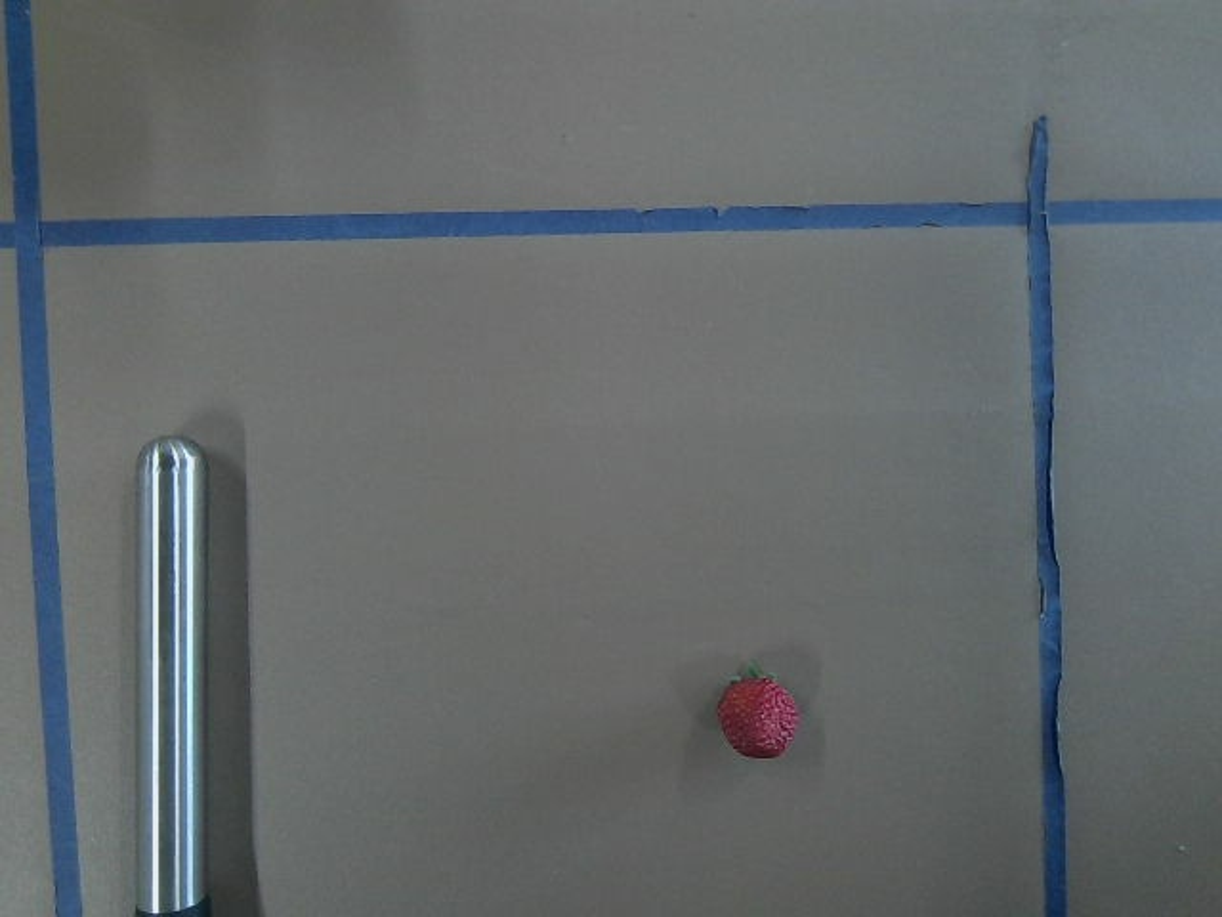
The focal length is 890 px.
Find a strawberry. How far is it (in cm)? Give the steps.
Position in the image: (757, 711)
Edges: (728, 687), (786, 745)
Span in pixels = sqrt((786 - 728)**2 + (745 - 687)**2) = 82 px
Real span ~ 3.0 cm
Depth = focal length * real span / span in pixels = 890 * 3.0 / 82 = 32.6 cm
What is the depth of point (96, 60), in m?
0.33
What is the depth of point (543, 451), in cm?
35.3
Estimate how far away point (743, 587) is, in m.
0.36
